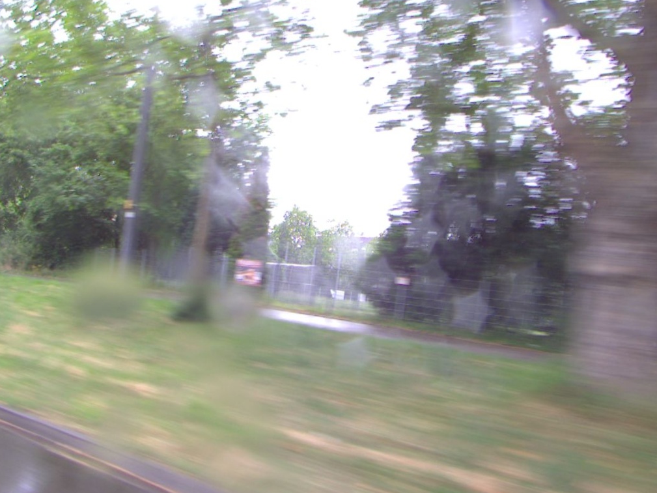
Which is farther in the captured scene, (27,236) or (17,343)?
(27,236)

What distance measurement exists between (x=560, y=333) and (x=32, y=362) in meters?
12.0

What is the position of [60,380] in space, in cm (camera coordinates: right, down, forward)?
(-309, 148, 726)

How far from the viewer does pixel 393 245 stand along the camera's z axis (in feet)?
62.9

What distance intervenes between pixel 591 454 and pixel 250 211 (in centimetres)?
1950

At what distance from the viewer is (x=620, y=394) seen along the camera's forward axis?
5.90 meters

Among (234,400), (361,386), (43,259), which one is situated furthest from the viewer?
(43,259)

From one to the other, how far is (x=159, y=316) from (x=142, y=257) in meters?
19.2

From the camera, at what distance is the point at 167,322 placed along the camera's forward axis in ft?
38.7

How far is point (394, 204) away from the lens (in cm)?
1998

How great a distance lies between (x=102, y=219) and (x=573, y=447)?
26803 millimetres

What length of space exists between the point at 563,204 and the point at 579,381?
1055cm

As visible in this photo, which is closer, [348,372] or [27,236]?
[348,372]

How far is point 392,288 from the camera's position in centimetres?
1888

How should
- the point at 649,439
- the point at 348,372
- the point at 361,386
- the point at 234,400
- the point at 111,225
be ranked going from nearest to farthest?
the point at 649,439 → the point at 234,400 → the point at 361,386 → the point at 348,372 → the point at 111,225

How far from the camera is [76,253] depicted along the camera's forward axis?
3056 cm

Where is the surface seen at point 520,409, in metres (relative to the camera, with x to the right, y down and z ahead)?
(1.91, 1.57, 6.32)

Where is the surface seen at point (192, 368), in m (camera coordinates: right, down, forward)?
(-1.79, 1.54, 8.30)

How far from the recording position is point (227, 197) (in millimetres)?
24729

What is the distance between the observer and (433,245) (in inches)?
686

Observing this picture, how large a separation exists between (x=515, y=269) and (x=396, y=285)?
12.4ft

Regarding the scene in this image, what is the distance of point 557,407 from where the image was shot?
6.16 meters
